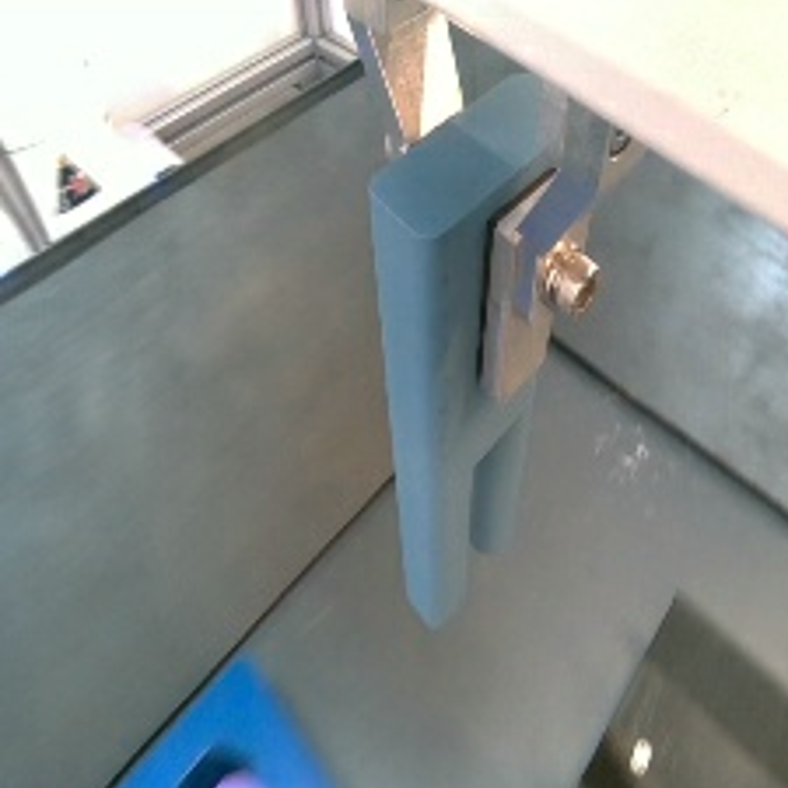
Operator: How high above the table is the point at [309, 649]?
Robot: 0 mm
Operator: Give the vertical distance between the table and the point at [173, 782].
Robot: 49 mm
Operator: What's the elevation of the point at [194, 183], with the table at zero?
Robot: 168 mm
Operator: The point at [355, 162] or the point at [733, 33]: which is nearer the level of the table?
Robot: the point at [355, 162]
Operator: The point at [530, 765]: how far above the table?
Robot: 0 mm
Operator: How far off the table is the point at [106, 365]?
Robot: 130 mm
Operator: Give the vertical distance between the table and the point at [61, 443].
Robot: 118 mm
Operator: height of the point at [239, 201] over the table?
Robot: 153 mm
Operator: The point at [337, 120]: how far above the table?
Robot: 160 mm
